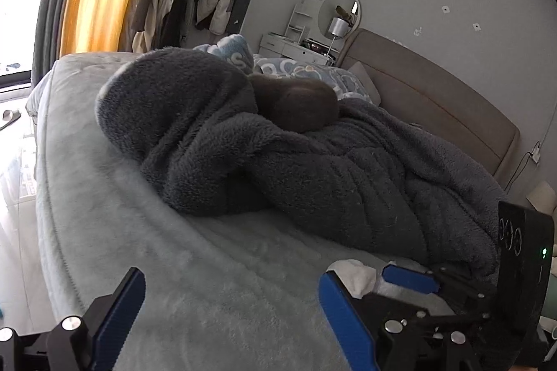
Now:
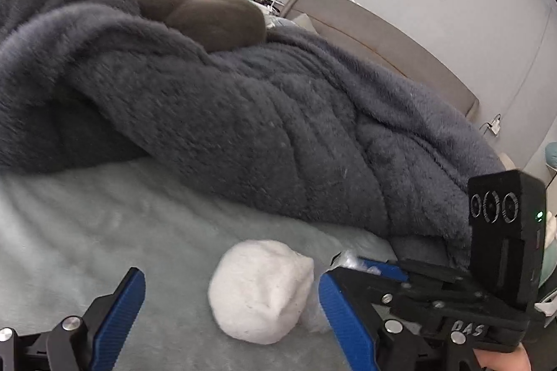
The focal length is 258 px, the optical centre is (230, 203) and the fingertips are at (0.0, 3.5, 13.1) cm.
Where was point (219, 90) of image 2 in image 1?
[324, 172]
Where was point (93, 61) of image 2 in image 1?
[264, 157]
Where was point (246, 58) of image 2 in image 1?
[330, 138]
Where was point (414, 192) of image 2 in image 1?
[444, 230]
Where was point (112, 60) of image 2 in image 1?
[275, 158]
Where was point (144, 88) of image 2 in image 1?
[292, 175]
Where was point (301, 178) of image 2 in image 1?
[368, 224]
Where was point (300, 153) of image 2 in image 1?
[367, 207]
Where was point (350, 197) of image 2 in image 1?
[399, 235]
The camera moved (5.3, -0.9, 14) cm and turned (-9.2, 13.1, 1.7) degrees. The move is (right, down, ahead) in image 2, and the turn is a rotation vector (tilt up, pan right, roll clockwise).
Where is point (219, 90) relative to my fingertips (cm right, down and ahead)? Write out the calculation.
Same point in image 1: (324, 172)
Lens distortion: too large to triangulate
Depth: about 17.5 cm
Right of the camera: about -0.8 cm
Down from the camera: about -8.2 cm
From the fingertips = (right, down, depth) - fingertips = (-0.8, -8.2, 17.5) - (0.0, 3.5, 13.1) = (-0.8, -11.7, 4.4) cm
Between the fingers? no
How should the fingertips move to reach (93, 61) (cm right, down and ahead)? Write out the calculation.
Same point in image 1: (264, 157)
Lens distortion: too large to triangulate
Depth: about 11.7 cm
Right of the camera: about -8.0 cm
Down from the camera: about -8.2 cm
From the fingertips = (right, down, depth) - fingertips = (-8.0, -8.2, 11.7) - (0.0, 3.5, 13.1) = (-8.0, -11.7, -1.4) cm
Between the fingers? no
